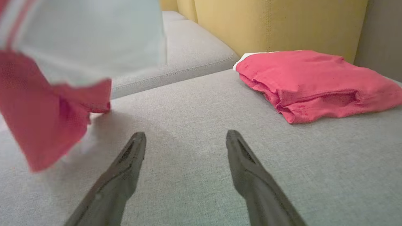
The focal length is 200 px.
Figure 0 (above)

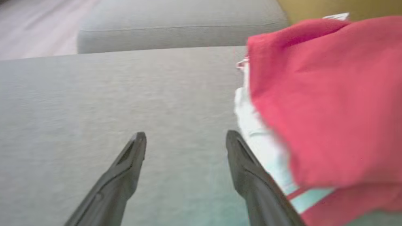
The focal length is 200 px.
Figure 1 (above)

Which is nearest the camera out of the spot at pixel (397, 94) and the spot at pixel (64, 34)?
The spot at pixel (397, 94).
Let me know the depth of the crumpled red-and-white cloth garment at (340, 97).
About 5.9 inches.
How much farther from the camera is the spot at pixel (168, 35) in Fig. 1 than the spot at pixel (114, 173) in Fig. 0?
15.6 inches.
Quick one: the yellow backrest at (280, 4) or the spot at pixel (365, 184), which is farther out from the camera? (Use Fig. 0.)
The yellow backrest at (280, 4).
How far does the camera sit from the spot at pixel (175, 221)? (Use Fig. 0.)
About 6.4 inches.
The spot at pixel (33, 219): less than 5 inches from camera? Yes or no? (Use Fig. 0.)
No.
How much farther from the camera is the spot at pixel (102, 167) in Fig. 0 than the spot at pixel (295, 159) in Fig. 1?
4.0 inches.
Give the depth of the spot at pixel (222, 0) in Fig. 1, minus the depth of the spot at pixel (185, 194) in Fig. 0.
13.0 inches.
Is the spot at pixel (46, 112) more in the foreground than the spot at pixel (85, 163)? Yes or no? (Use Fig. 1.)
No.
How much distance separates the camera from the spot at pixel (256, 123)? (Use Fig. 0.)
About 10.0 inches.
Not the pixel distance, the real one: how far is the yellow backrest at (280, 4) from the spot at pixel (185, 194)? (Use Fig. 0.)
About 20.8 inches.
